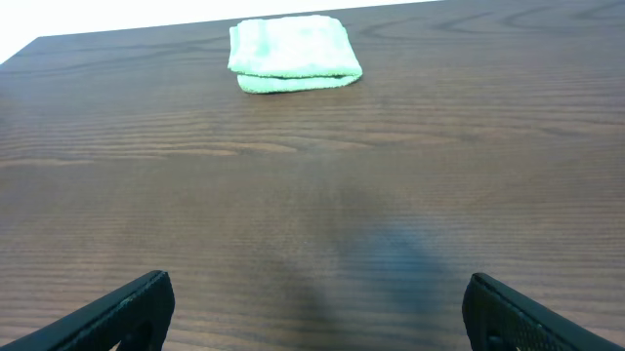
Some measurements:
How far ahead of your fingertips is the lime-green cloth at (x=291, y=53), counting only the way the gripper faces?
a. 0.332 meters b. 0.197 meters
a
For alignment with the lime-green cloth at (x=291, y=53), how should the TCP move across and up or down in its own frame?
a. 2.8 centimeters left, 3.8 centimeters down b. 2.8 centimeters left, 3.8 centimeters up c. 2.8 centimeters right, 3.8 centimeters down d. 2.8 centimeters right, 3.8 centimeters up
b
